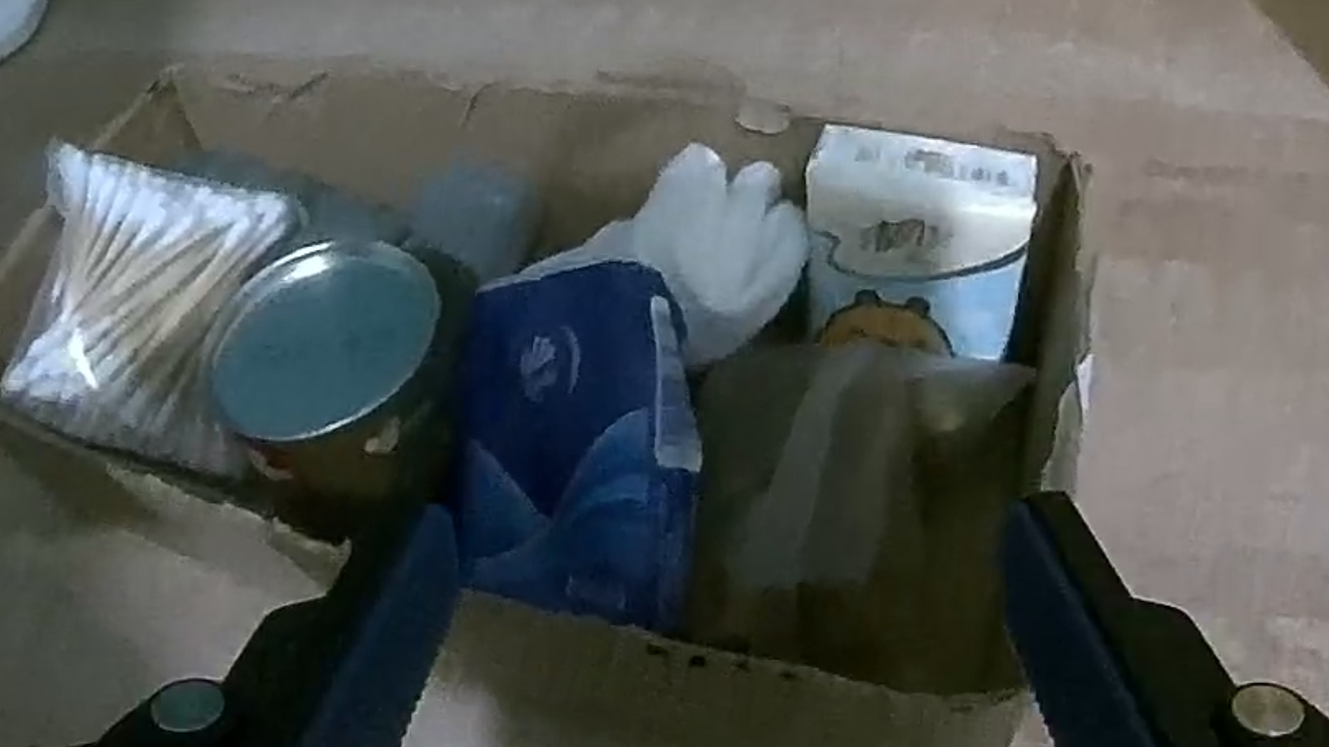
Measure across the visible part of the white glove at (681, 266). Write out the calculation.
Physical span ≈ 3.4 cm
Edges: (638, 208), (742, 346)
Span in pixels = √((742 - 638)² + (346 - 208)²) = 173 px
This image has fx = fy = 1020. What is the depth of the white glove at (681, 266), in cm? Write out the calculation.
Depth = focal length × physical span / span in pixels = 1020 × 3.4 / 173 = 20.0 cm
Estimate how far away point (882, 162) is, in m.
0.201
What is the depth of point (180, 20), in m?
0.430
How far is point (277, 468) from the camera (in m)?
0.180
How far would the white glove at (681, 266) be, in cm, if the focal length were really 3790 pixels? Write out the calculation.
Depth = focal length × physical span / span in pixels = 3790 × 3.4 / 173 = 74.5 cm
